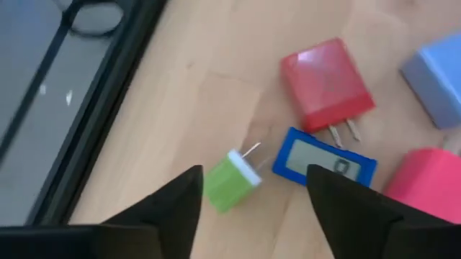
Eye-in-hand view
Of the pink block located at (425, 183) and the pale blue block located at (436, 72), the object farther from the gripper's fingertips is the pale blue block.
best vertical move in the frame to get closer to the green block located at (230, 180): down
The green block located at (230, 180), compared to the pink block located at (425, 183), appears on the left side in the image.
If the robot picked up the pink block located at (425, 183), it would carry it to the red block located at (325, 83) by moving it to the left in the frame.
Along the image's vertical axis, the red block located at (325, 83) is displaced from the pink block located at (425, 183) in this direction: up.
